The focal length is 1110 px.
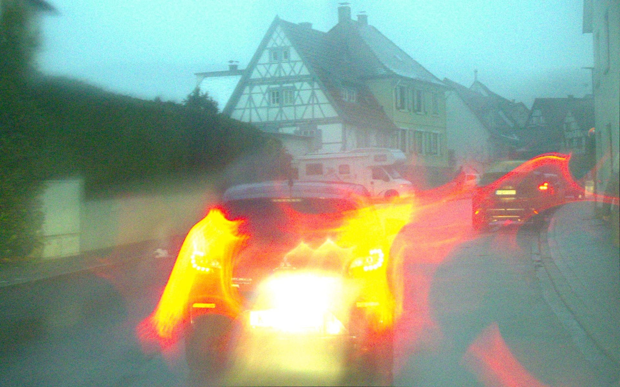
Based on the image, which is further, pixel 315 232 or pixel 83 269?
pixel 83 269

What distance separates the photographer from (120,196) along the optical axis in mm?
23117

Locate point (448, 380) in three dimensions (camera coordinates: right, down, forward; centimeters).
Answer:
(105, 141, 826)

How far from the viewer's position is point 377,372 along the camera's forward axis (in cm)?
766

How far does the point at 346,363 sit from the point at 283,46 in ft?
191

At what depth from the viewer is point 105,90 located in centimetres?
2226

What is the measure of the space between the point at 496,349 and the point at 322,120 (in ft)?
181

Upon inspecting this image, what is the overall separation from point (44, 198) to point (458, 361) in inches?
435

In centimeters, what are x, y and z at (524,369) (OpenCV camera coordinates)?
(173, 142, 881)

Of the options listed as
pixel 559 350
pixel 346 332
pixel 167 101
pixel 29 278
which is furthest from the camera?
pixel 167 101

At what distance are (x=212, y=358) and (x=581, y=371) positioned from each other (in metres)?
3.02

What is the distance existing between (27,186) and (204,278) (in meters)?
11.2

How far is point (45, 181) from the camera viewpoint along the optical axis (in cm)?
1873

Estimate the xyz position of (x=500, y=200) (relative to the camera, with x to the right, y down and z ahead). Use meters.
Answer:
(5.08, 0.30, 29.14)

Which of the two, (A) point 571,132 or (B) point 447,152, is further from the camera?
(B) point 447,152

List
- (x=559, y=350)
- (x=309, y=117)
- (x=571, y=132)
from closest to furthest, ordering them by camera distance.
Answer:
(x=559, y=350) → (x=571, y=132) → (x=309, y=117)

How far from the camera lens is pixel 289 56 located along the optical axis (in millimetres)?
65069

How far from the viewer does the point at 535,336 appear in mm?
10580

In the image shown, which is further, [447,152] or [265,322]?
[447,152]

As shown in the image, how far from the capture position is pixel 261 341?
7667mm

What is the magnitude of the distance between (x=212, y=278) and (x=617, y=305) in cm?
624

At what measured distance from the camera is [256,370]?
7635mm

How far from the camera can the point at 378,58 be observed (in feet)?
234
